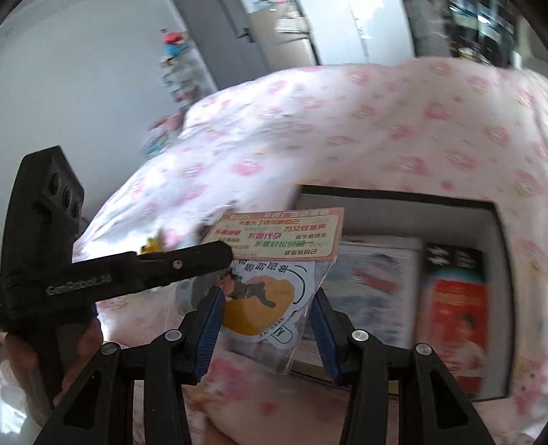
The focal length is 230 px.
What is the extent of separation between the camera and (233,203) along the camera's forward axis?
1.629 feet

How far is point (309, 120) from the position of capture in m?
0.66

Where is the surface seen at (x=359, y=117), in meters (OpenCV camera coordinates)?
(0.260, -0.321, 0.599)

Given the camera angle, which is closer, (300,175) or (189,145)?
(300,175)

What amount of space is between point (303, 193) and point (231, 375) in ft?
0.91

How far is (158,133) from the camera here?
1.85 meters

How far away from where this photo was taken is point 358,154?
46.8cm

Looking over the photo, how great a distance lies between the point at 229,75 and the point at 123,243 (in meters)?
2.56

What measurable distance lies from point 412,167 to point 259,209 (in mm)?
339

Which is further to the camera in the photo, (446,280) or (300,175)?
(300,175)

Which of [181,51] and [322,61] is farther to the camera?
[181,51]

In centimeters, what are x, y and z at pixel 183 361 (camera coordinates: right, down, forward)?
(-3.2, 4.8, 6.3)

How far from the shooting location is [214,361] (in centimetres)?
27.5

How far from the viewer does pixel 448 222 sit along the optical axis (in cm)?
24.3

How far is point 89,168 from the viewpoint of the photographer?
60.88 inches

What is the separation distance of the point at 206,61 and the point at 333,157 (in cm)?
273.4

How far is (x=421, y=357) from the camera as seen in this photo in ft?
0.19
